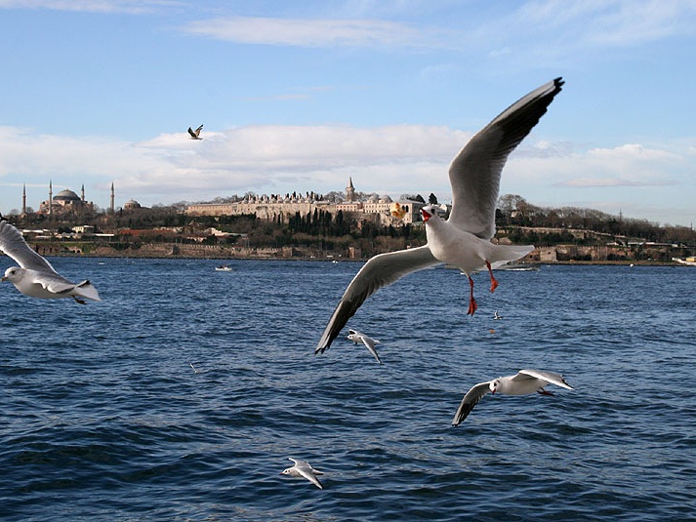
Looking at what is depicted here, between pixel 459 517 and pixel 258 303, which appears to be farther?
pixel 258 303

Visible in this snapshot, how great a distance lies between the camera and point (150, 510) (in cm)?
915

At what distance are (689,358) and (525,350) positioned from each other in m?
4.49

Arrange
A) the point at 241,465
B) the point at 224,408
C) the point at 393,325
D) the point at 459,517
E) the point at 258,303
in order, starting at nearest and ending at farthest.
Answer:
the point at 459,517
the point at 241,465
the point at 224,408
the point at 393,325
the point at 258,303

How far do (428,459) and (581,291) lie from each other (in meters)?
55.1

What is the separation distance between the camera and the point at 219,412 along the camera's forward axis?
1382 centimetres

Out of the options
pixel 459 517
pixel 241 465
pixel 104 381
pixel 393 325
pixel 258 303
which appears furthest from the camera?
pixel 258 303

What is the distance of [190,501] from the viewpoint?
30.9ft

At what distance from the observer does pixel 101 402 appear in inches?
573

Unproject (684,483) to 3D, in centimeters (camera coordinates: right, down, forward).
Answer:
(453, 299, 1050)

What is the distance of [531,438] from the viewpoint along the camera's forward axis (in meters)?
12.4

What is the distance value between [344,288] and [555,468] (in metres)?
50.2

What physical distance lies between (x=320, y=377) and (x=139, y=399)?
4.30 metres

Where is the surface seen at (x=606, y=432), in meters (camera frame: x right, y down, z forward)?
(4.29, 2.85, 12.93)

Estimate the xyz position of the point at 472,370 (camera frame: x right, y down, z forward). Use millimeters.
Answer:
(3006, 2632, 18748)

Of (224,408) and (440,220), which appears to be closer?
(440,220)

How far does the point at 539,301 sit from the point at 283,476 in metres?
41.2

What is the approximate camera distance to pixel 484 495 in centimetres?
988

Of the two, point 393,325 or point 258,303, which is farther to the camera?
point 258,303

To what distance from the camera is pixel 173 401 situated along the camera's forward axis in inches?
582

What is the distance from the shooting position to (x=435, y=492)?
996 cm

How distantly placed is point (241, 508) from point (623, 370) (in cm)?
1319

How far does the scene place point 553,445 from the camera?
39.8 ft
